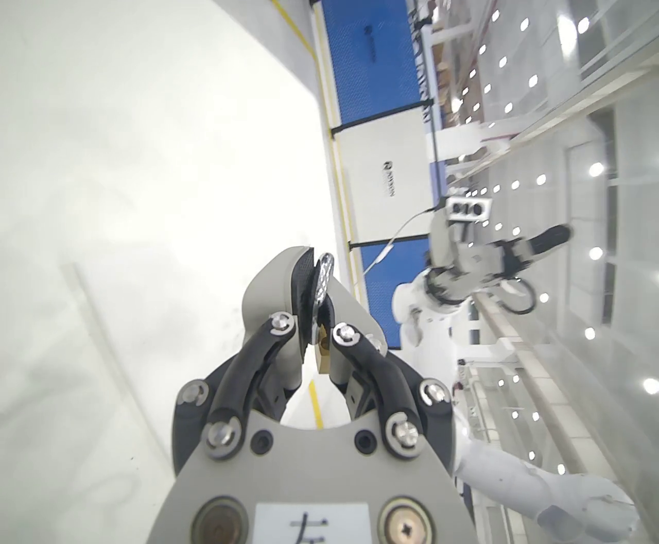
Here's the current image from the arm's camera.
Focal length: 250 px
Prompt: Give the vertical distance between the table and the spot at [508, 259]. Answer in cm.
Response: 30.5 centimeters

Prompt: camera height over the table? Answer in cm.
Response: 19.9 centimeters

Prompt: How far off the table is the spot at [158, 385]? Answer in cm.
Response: 0.0 centimeters

